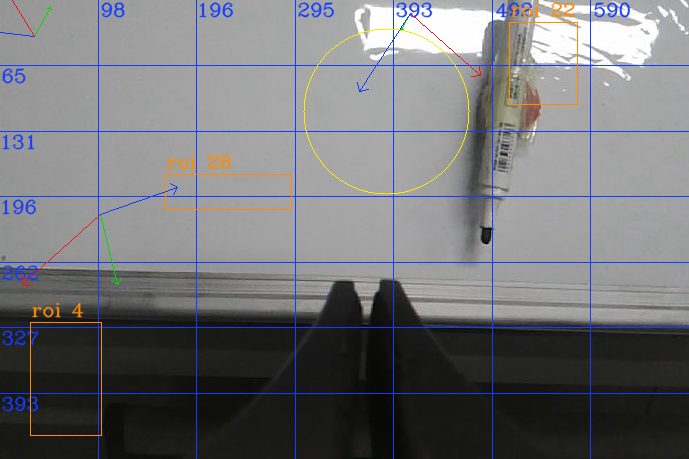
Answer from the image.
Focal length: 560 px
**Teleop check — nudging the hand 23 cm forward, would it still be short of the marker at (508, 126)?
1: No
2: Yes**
1

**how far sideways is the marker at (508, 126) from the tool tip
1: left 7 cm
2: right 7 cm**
2

